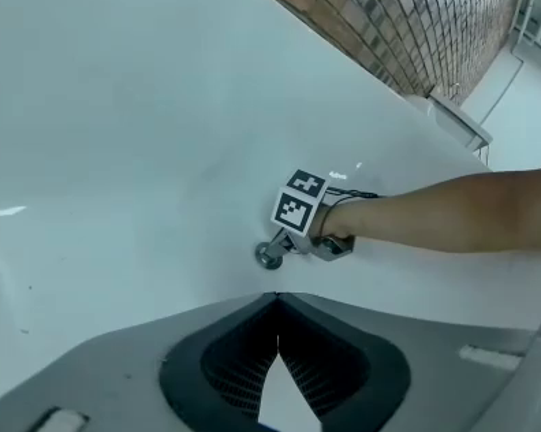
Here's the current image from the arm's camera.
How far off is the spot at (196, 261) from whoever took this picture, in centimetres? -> 36.9 centimetres
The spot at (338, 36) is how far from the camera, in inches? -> 15.7 inches
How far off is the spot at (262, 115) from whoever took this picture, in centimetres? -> 39.3 centimetres
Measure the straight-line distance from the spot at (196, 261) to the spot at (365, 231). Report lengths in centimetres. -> 29.4 centimetres
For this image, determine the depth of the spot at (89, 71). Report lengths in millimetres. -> 175 millimetres
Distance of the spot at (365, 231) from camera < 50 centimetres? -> Yes
